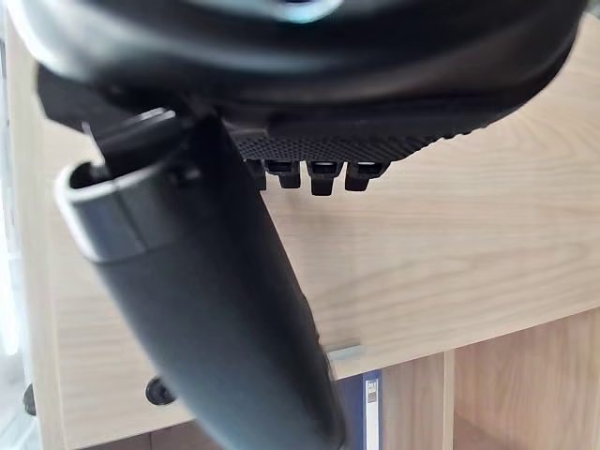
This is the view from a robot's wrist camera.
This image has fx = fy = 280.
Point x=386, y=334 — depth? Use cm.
roughly 29.1 cm
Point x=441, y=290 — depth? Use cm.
roughly 31.3 cm
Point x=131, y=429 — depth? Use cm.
roughly 21.4 cm
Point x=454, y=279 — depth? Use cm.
roughly 31.9 cm
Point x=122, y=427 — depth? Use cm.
roughly 21.1 cm
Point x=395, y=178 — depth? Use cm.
roughly 28.1 cm
